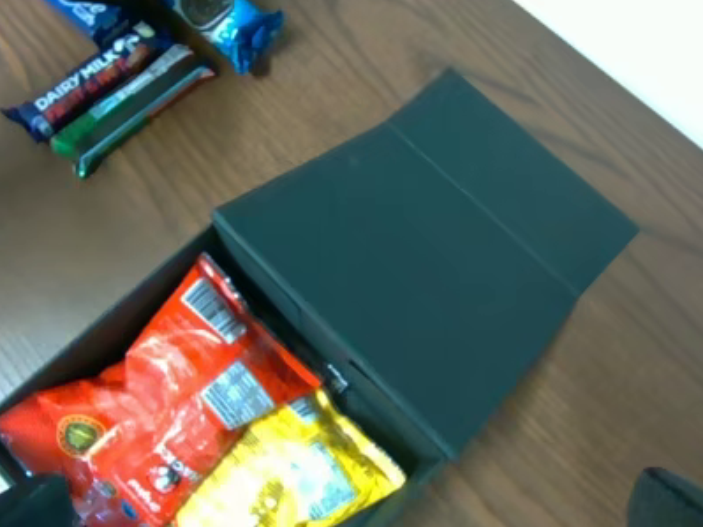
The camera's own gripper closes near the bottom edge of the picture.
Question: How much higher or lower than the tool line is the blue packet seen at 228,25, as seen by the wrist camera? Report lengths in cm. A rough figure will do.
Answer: A correction of 8 centimetres up.

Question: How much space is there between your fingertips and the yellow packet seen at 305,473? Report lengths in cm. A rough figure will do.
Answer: Looks like 26 centimetres.

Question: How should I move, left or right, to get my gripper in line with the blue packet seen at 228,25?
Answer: Looks like left.

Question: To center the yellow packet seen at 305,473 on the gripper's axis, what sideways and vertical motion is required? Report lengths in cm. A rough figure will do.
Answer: Move the gripper 2 centimetres left and 16 centimetres down.

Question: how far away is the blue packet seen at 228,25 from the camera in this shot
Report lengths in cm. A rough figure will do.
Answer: It's about 43 centimetres away.

